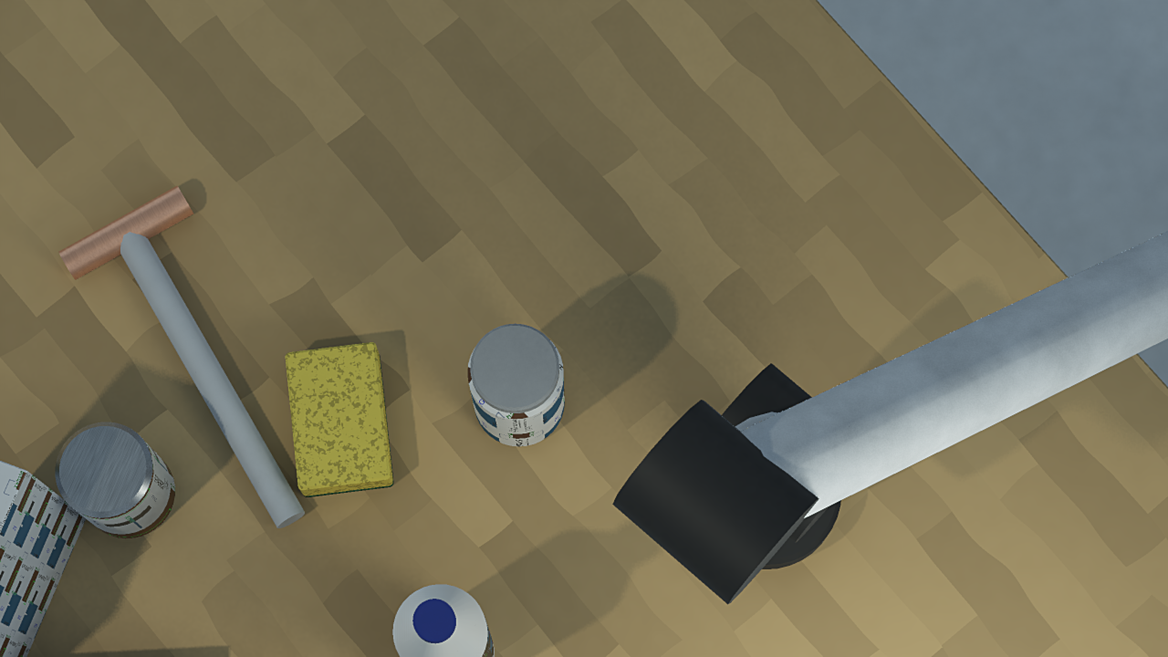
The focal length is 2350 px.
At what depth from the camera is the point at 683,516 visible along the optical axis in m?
1.46

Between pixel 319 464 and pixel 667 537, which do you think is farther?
pixel 319 464

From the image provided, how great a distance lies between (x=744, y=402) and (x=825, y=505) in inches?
6.71

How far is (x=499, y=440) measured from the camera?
6.181 feet

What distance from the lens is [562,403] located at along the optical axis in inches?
73.30

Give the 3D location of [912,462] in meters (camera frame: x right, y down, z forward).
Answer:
(0.215, 0.088, 1.544)

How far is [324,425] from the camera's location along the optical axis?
6.115 feet

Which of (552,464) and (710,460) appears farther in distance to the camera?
(552,464)

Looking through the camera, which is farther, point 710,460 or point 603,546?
point 603,546

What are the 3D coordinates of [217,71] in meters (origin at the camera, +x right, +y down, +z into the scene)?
(-0.308, -0.216, 1.974)

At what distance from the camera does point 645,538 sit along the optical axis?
1.88 meters

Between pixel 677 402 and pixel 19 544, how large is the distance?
1.742 ft

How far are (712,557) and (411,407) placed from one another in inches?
19.79

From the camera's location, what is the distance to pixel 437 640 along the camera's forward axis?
1643 millimetres

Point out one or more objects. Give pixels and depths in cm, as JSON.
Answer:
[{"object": "jar", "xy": [516, 384], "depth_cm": 177.2}, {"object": "sponge", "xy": [338, 420], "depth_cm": 186.5}]

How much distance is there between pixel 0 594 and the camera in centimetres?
172.6

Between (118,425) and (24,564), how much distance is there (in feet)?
0.41

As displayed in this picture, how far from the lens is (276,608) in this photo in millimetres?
1866
